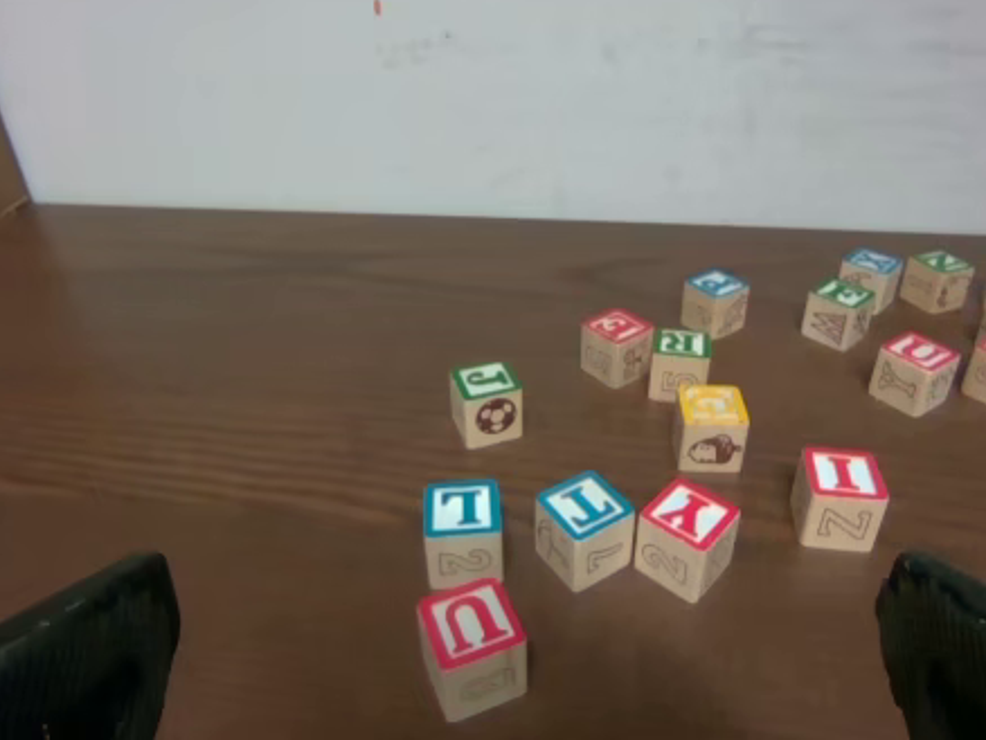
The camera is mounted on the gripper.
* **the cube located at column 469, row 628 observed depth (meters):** 0.245
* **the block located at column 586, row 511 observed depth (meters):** 0.290
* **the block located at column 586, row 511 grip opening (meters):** 0.043
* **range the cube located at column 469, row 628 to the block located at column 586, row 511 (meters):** 0.068
